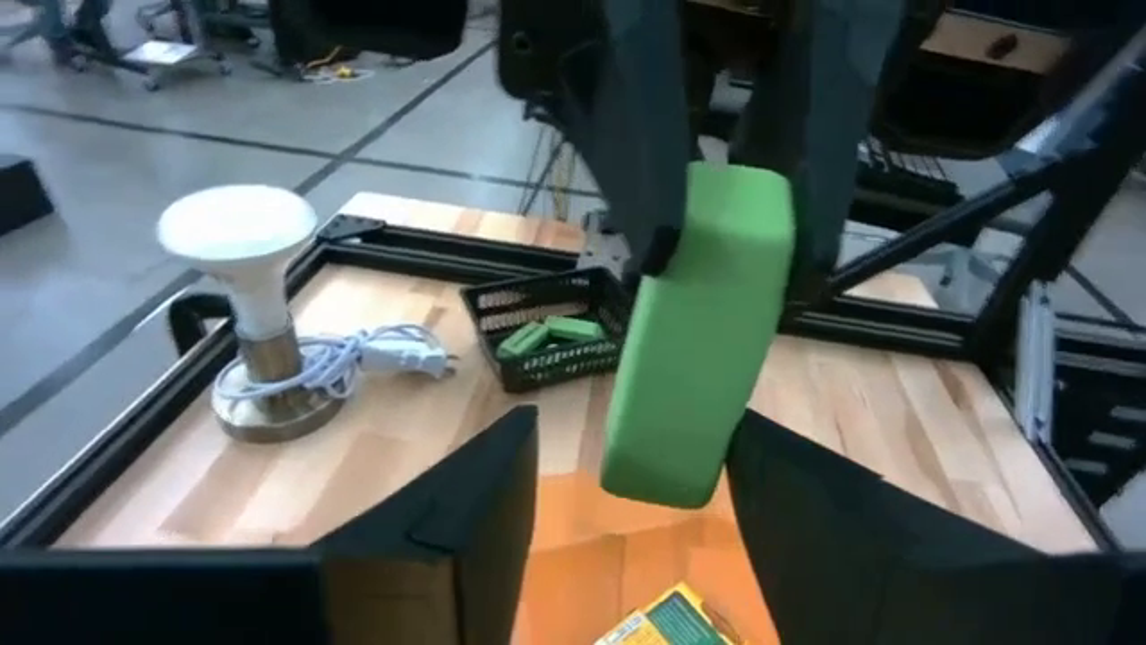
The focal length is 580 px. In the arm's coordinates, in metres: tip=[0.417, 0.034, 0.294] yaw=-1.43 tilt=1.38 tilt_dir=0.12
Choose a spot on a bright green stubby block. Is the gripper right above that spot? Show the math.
Bright green stubby block: at (695, 332)
Where the gripper would land: (631, 429)
Error right in the picture ≈ 0.006 m
Error up in the picture ≈ -0.006 m, ignoring height (the point only appears above the landing spot because of the viewpoint)
Picture right, in the arm's axes = (cos(yaw), sin(yaw)) = (cos(-1.43), sin(-1.43)) = (0.140, -0.990)
Picture up, in the arm's axes = (-sin(yaw), cos(yaw)) = (0.990, 0.140)
Move = error right × picture right + error up × picture up = 0.006 × (0.140, -0.990) + (-0.006) × (0.990, 0.140) = (-0.005, -0.007) m
Goal = tip + move = (0.417, 0.034) + (-0.005, -0.007) = (0.412, 0.027) m
Distance to move = √((-0.005)² + (-0.007)²) = 0.009 m
Lined up (within 0.02 m)? 0.009 < 0.02, so yes
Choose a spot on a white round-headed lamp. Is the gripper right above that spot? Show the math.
White round-headed lamp: at (251, 269)
Where the gripper would land: (631, 429)
Error right in the picture ≈ -0.211 m
Error up in the picture ≈ 0.256 m
Picture right, in the arm's axes = (cos(yaw), sin(yaw)) = (cos(-1.43), sin(-1.43)) = (0.140, -0.990)
Picture up, in the arm's axes = (-sin(yaw), cos(yaw)) = (0.990, 0.140)
Move = error right × picture right + error up × picture up = -0.211 × (0.140, -0.990) + 0.256 × (0.990, 0.140) = (0.224, 0.245) m
Goal = tip + move = (0.417, 0.034) + (0.224, 0.245) = (0.641, 0.279) m
Distance to move = √(0.224² + 0.245²) = 0.332 m
Lined up (within 0.02 m)? 0.332 ≥ 0.02, so no
